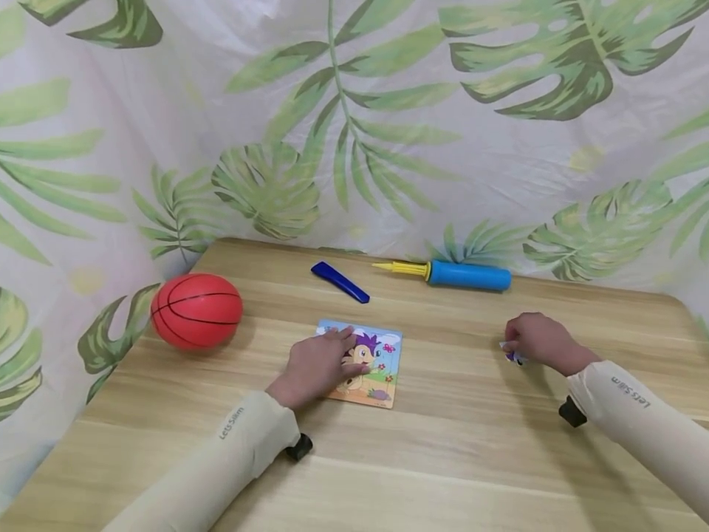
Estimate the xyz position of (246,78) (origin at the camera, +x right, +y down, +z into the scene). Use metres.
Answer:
(-0.138, -0.269, 0.471)

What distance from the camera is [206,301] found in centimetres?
53.9

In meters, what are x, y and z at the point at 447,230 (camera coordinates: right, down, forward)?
(0.182, -0.078, 0.687)

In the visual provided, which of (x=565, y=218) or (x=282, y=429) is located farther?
(x=565, y=218)

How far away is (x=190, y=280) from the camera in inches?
21.01

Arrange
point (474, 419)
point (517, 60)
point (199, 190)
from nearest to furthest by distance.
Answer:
point (517, 60)
point (474, 419)
point (199, 190)

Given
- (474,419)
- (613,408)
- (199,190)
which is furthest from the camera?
(199,190)

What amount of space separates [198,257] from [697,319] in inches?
39.99

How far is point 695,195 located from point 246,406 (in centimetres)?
75.5

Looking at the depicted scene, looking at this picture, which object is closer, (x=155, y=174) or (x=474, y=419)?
(x=474, y=419)

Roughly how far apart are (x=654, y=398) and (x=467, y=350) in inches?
10.41

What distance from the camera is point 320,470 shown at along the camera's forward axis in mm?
461

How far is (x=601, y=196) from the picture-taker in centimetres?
58.6

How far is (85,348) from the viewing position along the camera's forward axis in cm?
52.4

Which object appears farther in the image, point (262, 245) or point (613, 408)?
point (262, 245)

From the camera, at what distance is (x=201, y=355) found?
0.588 m

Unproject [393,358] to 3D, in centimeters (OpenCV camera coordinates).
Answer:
(6.5, 17.0, 59.0)

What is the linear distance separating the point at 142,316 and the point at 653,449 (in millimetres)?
727

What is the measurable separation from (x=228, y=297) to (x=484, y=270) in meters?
0.472

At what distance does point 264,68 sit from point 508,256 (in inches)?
22.29

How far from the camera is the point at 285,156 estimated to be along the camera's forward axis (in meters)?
0.580

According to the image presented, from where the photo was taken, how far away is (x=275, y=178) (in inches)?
24.02

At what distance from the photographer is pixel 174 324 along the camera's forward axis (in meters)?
0.523
